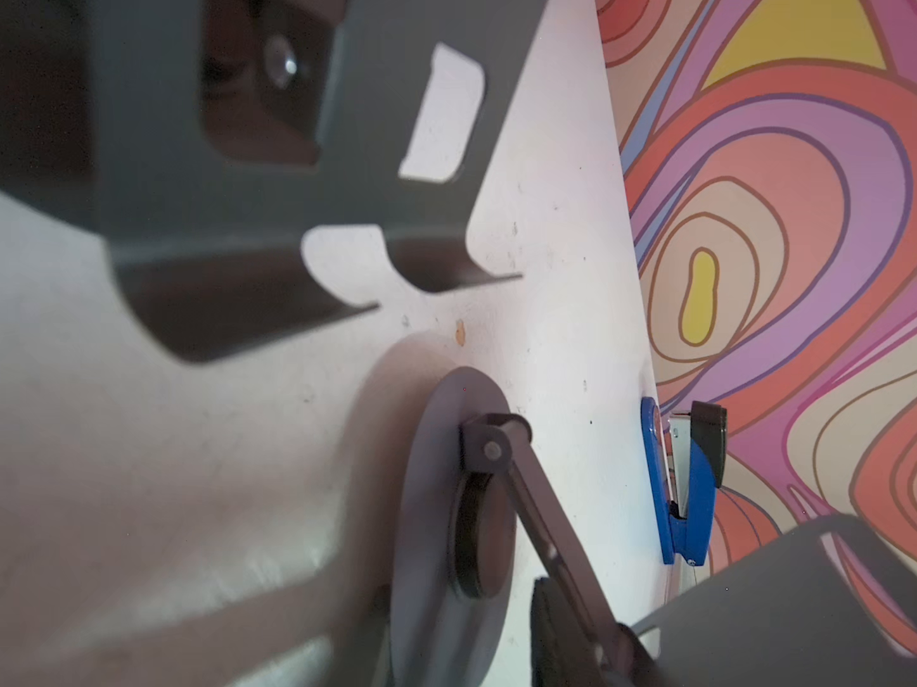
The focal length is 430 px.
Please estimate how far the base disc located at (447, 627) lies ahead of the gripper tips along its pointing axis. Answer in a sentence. Depth-wise, along the approach, the base disc located at (447, 627) lies in front of the fingers by 0.3 in.
